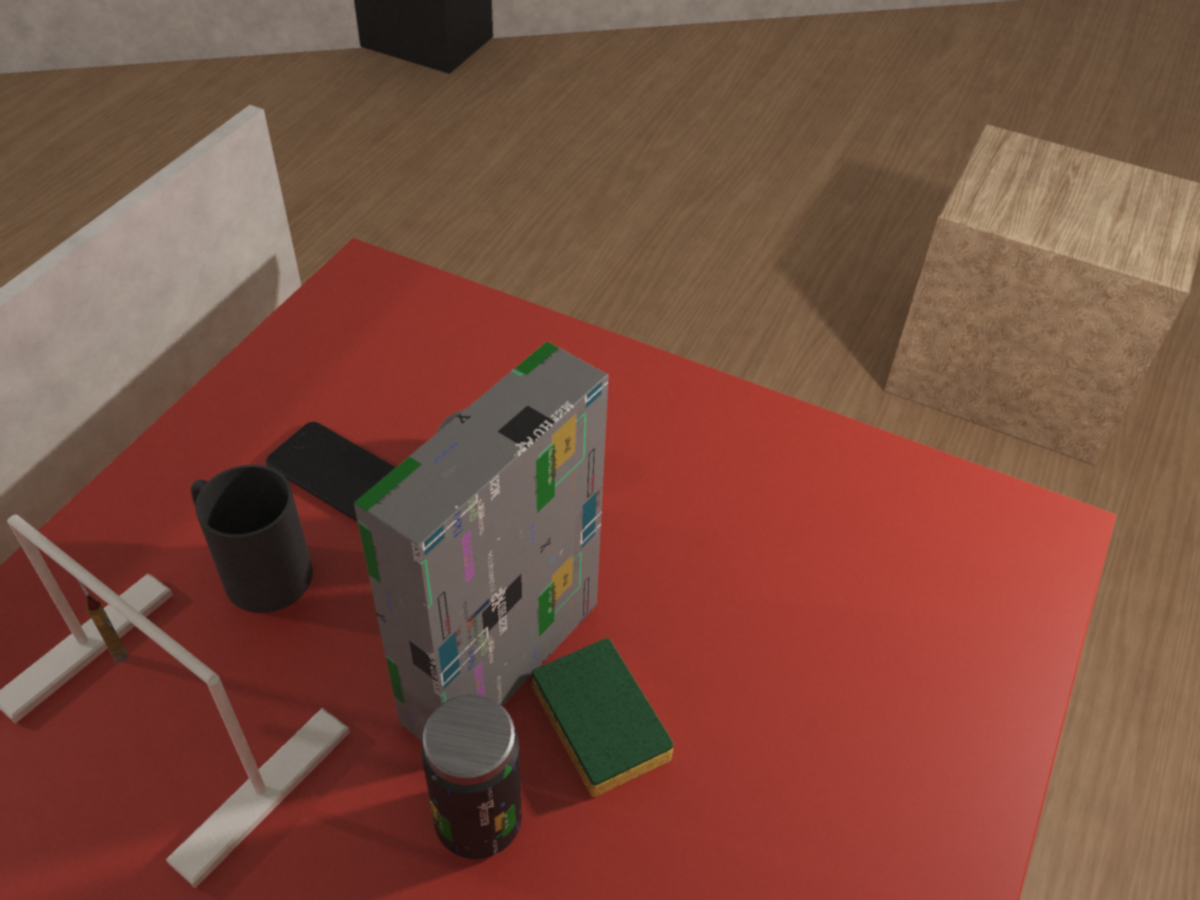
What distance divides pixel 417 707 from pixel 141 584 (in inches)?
11.99

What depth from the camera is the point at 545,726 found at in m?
0.937

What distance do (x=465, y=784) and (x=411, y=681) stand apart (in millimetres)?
113

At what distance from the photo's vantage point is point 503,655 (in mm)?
895

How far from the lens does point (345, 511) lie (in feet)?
3.519

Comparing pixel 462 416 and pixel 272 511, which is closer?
pixel 462 416

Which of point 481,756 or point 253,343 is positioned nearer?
point 481,756

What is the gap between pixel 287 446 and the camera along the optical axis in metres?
1.124

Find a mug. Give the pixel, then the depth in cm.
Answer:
(262, 555), 94.4 cm

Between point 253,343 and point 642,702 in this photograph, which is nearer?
point 642,702

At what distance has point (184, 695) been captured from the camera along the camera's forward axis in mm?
946

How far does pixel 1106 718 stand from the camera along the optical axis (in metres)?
1.822

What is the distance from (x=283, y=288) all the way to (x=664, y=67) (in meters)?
1.970

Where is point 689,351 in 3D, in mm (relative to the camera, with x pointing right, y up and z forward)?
(188, 207, 2369)

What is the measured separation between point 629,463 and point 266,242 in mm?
581

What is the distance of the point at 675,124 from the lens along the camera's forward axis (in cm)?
294.6

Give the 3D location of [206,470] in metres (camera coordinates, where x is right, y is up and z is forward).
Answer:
(-0.388, -0.020, 1.110)

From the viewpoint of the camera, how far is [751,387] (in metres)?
1.212

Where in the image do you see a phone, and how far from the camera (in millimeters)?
(328, 466), 1108 millimeters
